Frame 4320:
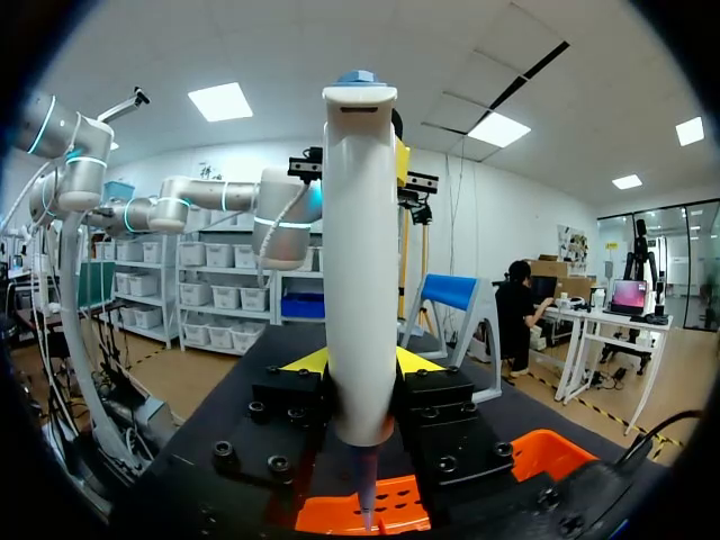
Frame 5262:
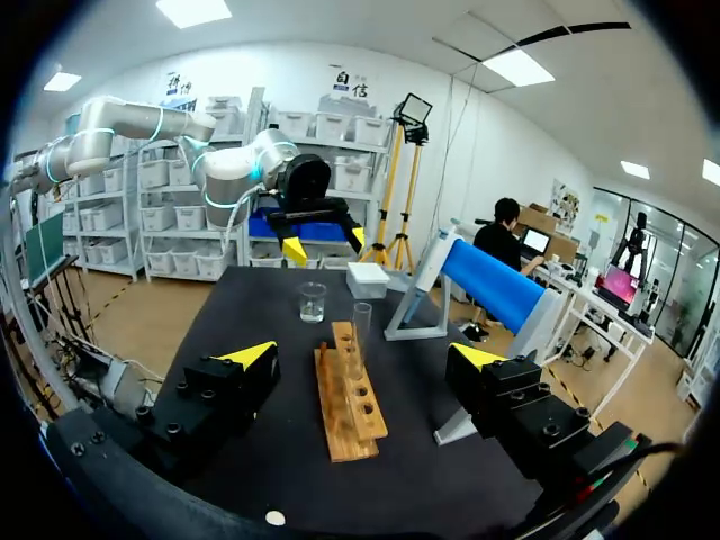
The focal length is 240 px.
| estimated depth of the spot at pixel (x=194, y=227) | 1.74 m |
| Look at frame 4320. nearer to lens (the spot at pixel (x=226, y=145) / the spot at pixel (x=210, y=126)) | The spot at pixel (x=210, y=126) |
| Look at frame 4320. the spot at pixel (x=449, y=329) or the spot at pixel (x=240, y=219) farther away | The spot at pixel (x=449, y=329) |
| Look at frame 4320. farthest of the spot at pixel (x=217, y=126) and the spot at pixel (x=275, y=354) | The spot at pixel (x=217, y=126) |
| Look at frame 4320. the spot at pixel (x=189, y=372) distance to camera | 1.56 m |
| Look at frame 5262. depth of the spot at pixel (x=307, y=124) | 1.69 m |
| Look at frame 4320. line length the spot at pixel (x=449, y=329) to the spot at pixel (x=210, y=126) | 3.93 m |
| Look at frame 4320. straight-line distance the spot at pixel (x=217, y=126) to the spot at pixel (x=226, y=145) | 0.44 m |
